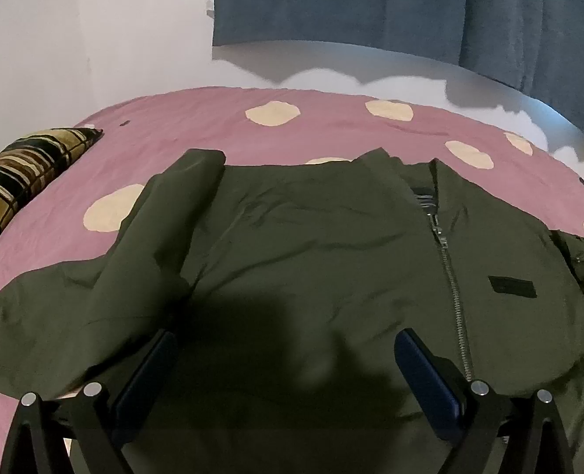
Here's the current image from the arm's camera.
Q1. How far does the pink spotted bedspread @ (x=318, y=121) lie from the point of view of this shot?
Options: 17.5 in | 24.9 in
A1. 17.5 in

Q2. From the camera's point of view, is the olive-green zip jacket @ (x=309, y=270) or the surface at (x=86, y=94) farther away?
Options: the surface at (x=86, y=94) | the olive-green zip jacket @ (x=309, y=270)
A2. the surface at (x=86, y=94)

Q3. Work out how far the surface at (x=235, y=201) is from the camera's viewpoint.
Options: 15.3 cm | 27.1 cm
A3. 27.1 cm

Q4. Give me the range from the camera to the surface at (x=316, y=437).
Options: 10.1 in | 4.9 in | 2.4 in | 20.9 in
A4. 4.9 in

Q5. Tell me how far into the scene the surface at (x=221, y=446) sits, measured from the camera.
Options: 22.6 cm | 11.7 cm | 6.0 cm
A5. 11.7 cm

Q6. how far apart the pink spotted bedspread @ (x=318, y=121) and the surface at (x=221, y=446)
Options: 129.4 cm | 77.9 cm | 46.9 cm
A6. 46.9 cm

